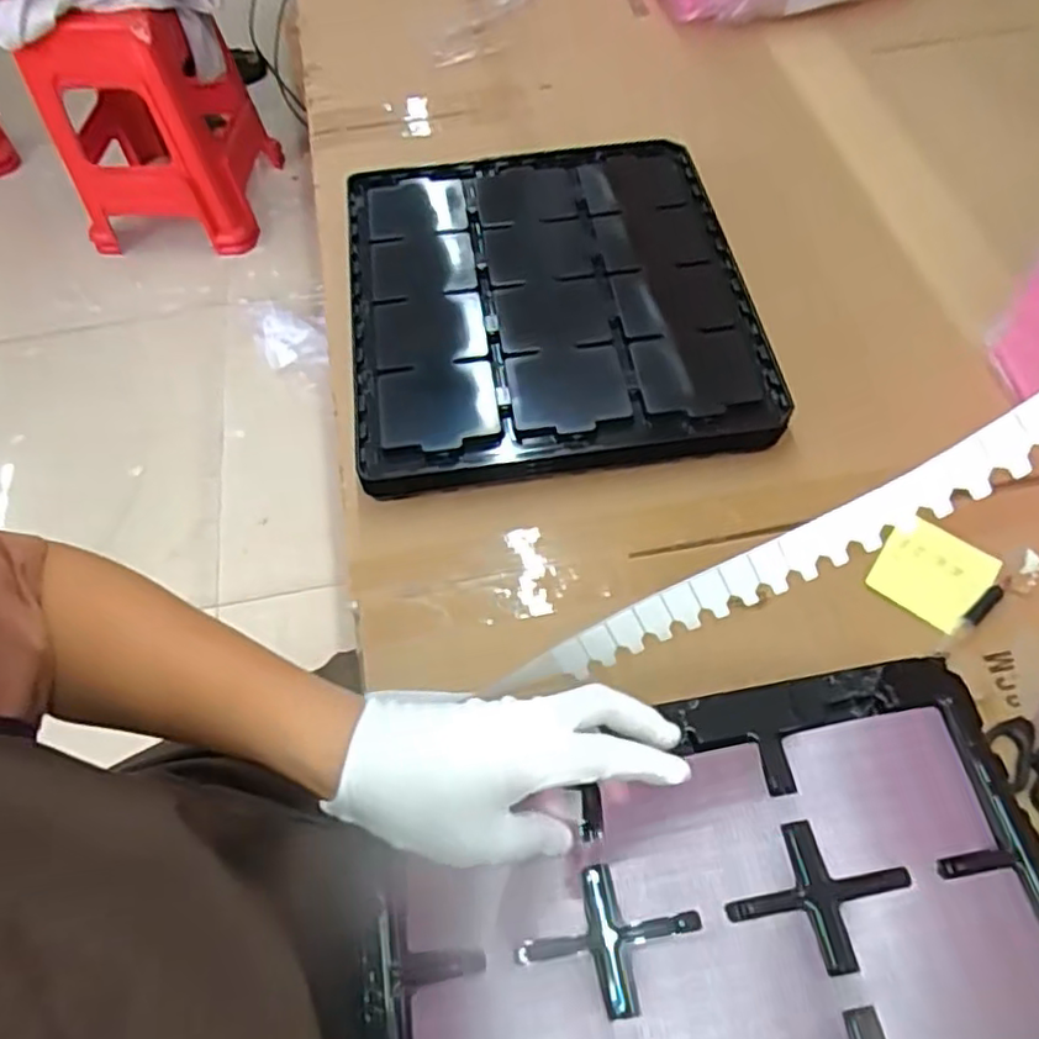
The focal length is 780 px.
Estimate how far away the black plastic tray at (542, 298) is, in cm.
71.0
